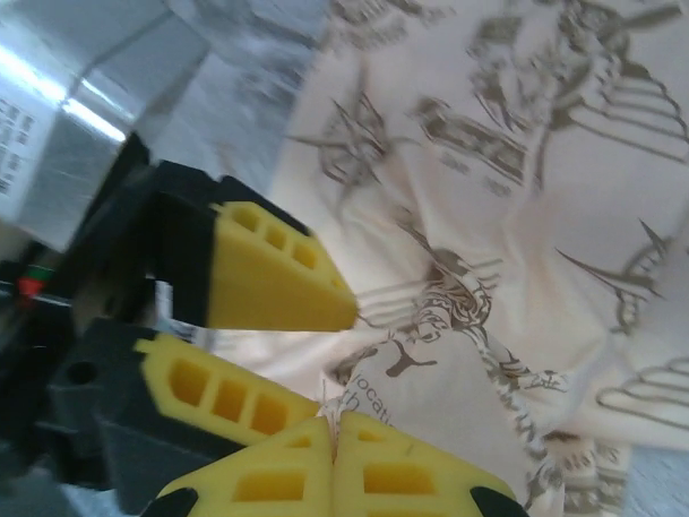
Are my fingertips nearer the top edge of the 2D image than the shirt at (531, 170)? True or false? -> False.
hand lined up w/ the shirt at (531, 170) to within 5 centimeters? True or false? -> False
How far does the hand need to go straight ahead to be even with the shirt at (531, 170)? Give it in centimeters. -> Roughly 18.4 centimeters ahead of the tips.
